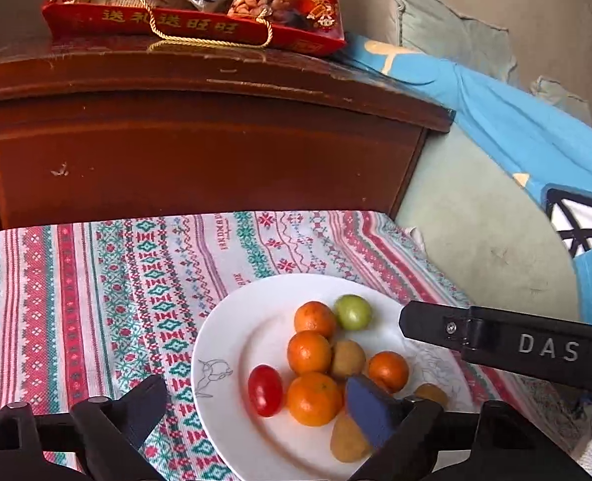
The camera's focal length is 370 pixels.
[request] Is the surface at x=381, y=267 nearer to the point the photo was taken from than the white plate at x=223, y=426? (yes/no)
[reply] No
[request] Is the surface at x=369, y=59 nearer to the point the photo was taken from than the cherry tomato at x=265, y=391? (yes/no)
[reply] No
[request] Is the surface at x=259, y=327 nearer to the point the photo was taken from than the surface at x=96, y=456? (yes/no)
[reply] No
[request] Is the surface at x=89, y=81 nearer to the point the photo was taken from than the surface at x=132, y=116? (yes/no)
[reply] Yes
